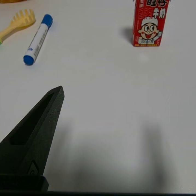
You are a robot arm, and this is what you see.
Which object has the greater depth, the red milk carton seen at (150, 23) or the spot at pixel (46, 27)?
spot at pixel (46, 27)

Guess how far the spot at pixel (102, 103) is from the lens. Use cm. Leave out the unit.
23.2

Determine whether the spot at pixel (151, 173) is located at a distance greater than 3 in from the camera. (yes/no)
yes

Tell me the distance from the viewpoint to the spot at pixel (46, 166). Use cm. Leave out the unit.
18.6

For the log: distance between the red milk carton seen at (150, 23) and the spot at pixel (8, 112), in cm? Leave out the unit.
24.2

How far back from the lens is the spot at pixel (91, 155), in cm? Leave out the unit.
18.9

